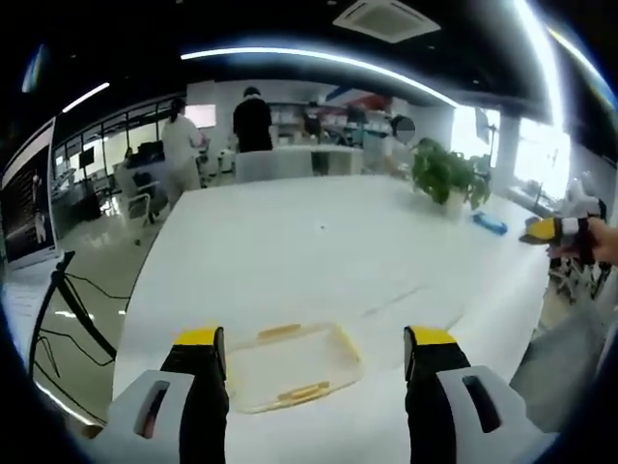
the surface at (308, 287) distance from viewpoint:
37 centimetres
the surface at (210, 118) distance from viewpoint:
208 centimetres
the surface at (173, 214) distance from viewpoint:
67 centimetres
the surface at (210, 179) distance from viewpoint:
337 centimetres
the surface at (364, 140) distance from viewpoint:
353 centimetres
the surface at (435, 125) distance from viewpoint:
427 centimetres
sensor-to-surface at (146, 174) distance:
249 centimetres
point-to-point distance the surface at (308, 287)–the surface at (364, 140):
379 centimetres
